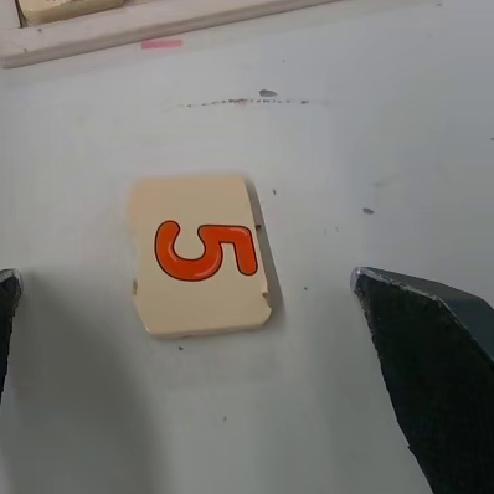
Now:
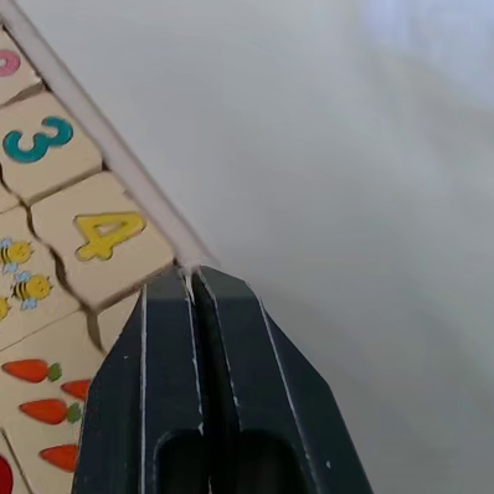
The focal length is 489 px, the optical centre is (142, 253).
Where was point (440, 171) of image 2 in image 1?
out of view
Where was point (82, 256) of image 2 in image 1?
out of view
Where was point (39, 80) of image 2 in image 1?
out of view
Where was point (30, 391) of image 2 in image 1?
out of view
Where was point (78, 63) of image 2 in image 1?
out of view
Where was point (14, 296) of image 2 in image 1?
out of view
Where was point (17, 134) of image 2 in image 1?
out of view
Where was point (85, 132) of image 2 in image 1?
out of view
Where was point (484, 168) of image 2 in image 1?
out of view
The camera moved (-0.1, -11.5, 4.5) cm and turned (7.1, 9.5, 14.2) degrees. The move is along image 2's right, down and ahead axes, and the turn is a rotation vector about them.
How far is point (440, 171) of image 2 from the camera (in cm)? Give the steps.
Same point in image 1: out of view, so can't triangulate
Depth ≈ 14.9 cm
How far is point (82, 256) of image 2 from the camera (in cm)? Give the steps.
Same point in image 1: out of view, so can't triangulate
Depth ≈ 12.6 cm
